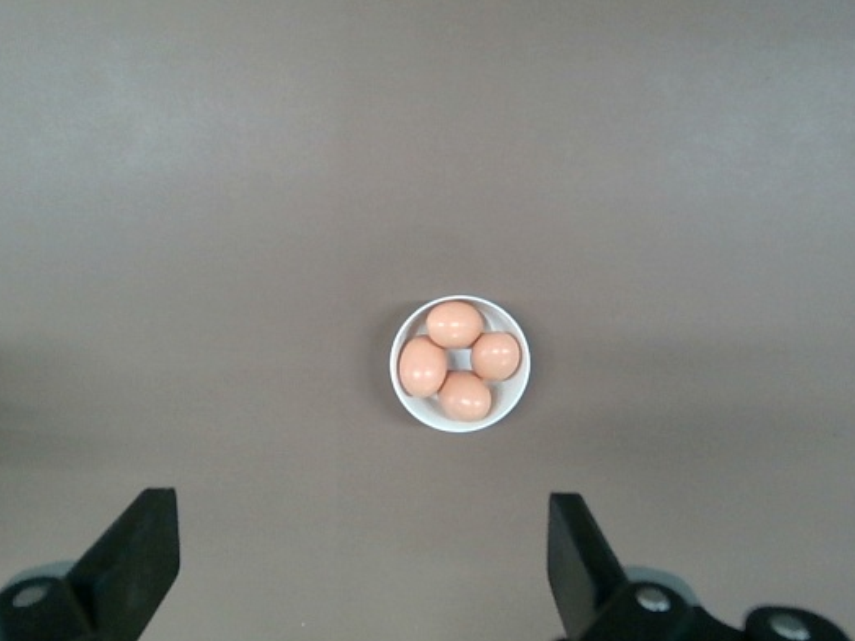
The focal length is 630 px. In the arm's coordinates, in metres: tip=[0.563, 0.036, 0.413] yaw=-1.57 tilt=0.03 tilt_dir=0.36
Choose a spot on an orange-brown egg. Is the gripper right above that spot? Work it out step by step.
Orange-brown egg: at (465, 400)
Where the gripper would land: (399, 301)
Error right in the image ≈ 0.057 m
Error up in the image ≈ -0.082 m
Image right, in the arm's axes = (cos(yaw), sin(yaw)) = (cos(-1.57), sin(-1.57)) = (0.001, -1.000)
Image up, in the arm's axes = (-sin(yaw), cos(yaw)) = (1.000, 0.001)
Move = error right × image right + error up × image up = 0.057 × (0.001, -1.000) + (-0.082) × (1.000, 0.001) = (-0.082, -0.057) m
Target = tip + move = (0.563, 0.036) + (-0.082, -0.057) = (0.481, -0.021) m
Length of the move = √((-0.082)² + (-0.057)²) = 0.100 m
Lined up (within 0.02 m)? 0.100 ≥ 0.02, so no
